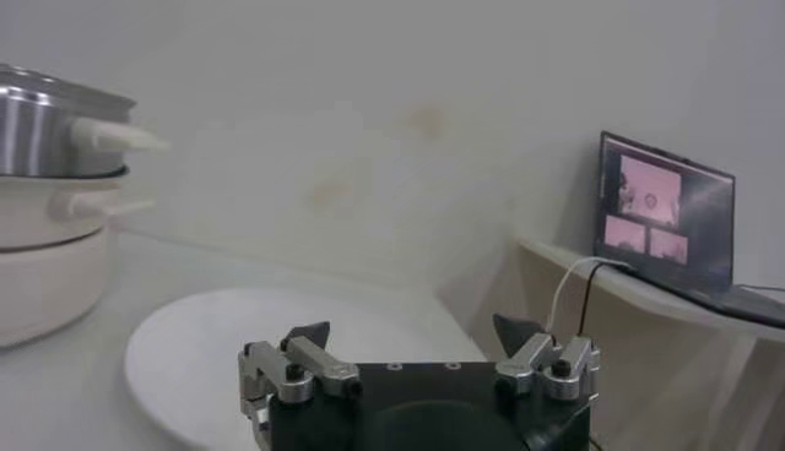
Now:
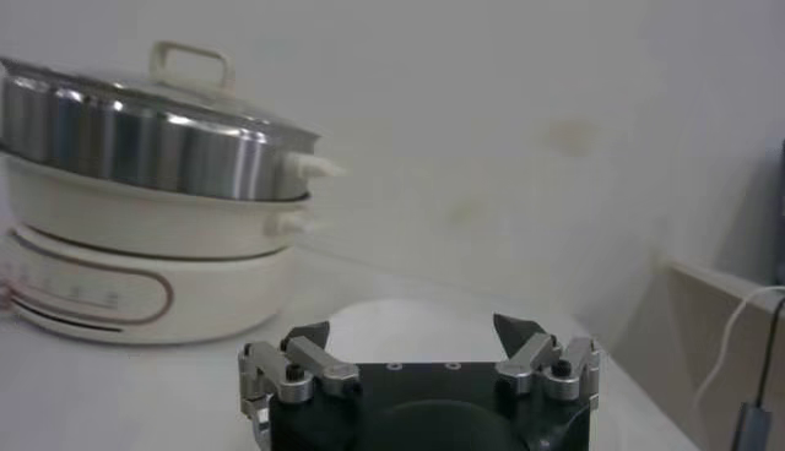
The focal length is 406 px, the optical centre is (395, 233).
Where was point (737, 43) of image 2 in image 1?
[566, 46]
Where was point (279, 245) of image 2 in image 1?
[87, 230]
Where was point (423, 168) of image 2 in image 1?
[283, 148]
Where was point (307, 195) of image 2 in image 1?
[122, 171]
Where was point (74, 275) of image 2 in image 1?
out of view
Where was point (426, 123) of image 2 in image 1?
[284, 100]
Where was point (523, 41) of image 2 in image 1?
[382, 22]
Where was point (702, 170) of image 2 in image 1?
[541, 157]
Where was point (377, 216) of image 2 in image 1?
[233, 199]
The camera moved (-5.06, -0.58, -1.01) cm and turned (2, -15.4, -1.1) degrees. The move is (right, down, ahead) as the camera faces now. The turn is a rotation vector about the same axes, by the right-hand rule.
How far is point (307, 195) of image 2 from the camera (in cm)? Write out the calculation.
Match in image 1: (122, 171)
Lens distortion: small
Without the rotation = (122, 171) rotated by (-2, 15.4, 1.1) degrees = (261, 189)
Disparity in x = 261 − 307 = -46 px
Pixels from centre = 261 − 395 = -134 px
Depth = (focal length × move right − pixels from centre × move ahead) ÷ disparity = (406 × (-5.06) − (-134) × (-1.01)) ÷ (-46) = (-2054.36 − 135.34) ÷ (-46) = -2189.7 ÷ (-46) = 47.6 cm
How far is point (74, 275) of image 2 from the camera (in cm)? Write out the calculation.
Match in image 1: out of view, so can't triangulate
Estimated depth ≈ 35.2 cm
